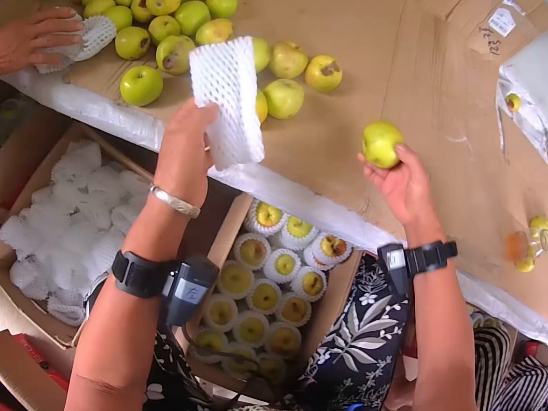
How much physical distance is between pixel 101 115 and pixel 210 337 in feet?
1.508

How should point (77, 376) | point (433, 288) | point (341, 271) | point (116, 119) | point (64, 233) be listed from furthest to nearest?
point (341, 271), point (64, 233), point (116, 119), point (433, 288), point (77, 376)

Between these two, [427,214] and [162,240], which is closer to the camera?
[162,240]

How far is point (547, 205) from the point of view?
668 millimetres

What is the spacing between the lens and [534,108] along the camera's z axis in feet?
2.384

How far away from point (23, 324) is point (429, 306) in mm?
966

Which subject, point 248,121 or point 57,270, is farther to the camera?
point 57,270

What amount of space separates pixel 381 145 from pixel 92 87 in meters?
0.429

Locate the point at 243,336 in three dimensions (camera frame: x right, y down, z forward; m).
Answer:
(-0.064, 0.279, 0.586)

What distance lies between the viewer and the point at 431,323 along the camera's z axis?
1.014 ft

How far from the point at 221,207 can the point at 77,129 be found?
0.379 m

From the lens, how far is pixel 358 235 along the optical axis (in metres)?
0.433

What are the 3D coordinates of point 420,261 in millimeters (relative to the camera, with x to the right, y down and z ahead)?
(186, 71, 339)

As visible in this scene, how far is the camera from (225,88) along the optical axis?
0.865ft

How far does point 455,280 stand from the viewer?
1.028 feet

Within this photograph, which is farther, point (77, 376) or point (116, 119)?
point (116, 119)

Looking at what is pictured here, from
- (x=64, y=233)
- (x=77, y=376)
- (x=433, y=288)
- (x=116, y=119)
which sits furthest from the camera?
(x=64, y=233)

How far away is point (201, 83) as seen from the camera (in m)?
0.256

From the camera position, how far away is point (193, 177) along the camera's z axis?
241mm

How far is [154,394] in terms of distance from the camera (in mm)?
285

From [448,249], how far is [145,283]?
1.125 ft

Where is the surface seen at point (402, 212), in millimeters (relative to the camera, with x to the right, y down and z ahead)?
(168, 9, 362)

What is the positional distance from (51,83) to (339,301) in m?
0.678
